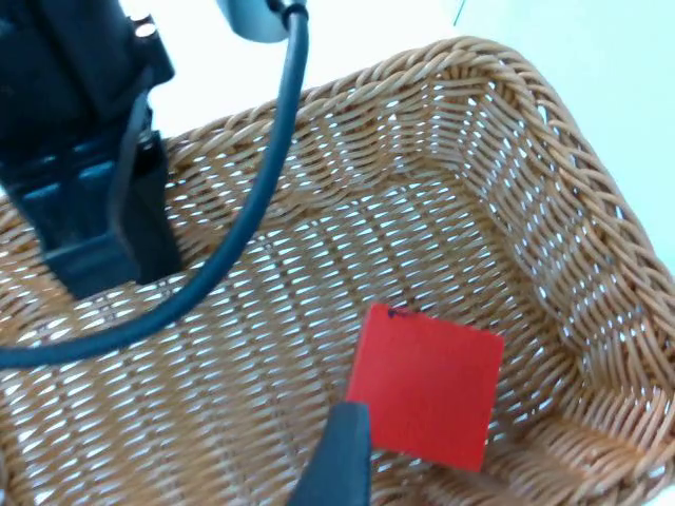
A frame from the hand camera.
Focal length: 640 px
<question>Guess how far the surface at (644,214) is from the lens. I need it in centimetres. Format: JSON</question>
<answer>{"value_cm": 57.7}</answer>
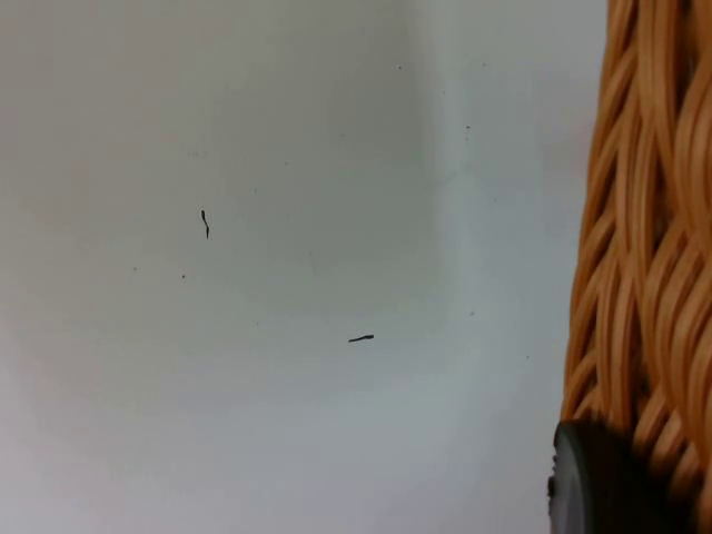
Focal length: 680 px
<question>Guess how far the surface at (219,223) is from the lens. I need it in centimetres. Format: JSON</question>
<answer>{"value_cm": 32.9}</answer>
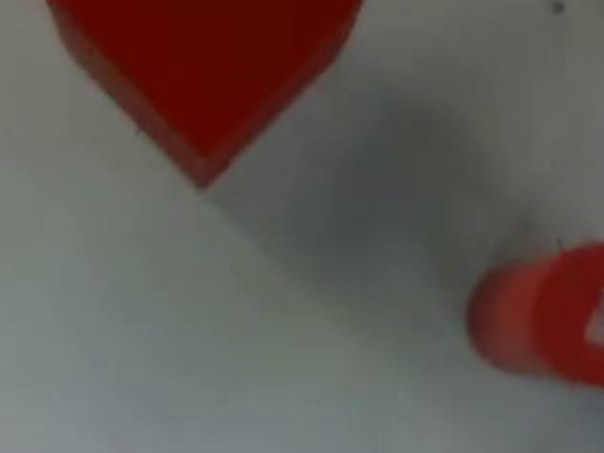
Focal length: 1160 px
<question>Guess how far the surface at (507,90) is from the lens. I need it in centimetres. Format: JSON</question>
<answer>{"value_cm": 29.8}</answer>
